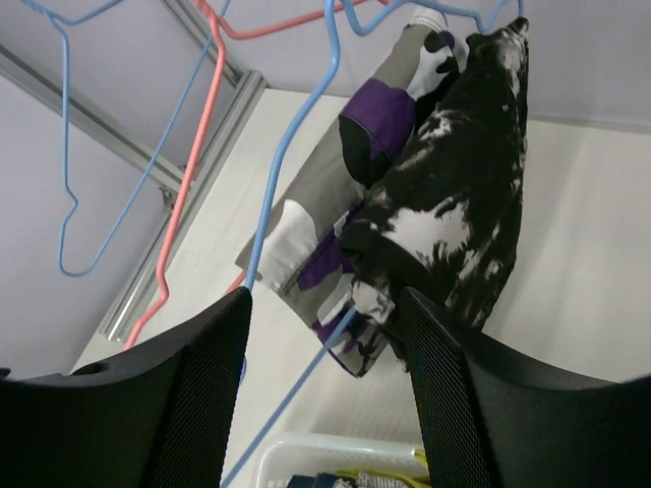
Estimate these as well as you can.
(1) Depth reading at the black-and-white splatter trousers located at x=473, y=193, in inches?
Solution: Somewhere near 10.4 inches.
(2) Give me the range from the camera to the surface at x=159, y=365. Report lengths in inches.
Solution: Roughly 3.0 inches.
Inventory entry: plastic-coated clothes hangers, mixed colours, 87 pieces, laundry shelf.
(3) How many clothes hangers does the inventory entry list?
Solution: 87 pieces
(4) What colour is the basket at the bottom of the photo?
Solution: White
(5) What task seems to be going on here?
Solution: The gripper seems to be handling clothes and hangers, perhaps to hang the clothes up.
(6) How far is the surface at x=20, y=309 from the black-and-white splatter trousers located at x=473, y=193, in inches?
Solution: Estimated: 29.1 inches.
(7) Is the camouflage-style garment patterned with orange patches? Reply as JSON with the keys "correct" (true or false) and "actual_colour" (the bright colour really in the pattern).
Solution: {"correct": false, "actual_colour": "purple"}
